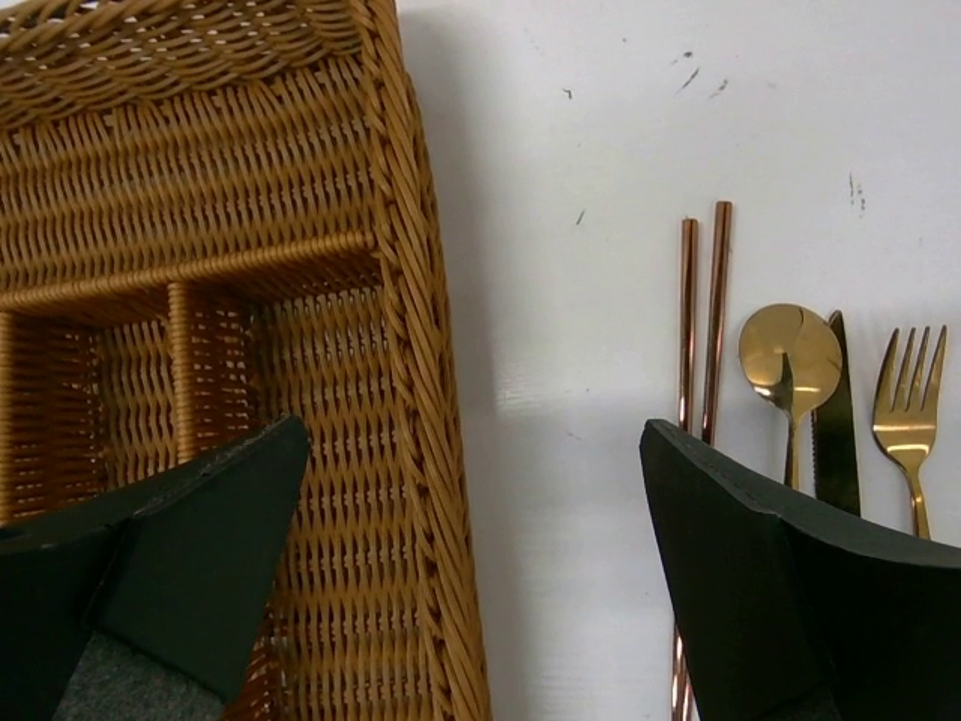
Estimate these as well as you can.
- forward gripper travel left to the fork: 57 mm
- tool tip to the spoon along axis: 78 mm
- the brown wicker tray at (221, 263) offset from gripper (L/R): left: 100 mm
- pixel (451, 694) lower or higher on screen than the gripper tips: lower
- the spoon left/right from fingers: right: 128 mm
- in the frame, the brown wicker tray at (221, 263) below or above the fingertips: above
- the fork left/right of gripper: right
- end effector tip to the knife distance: 175 mm
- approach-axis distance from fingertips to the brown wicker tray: 92 mm
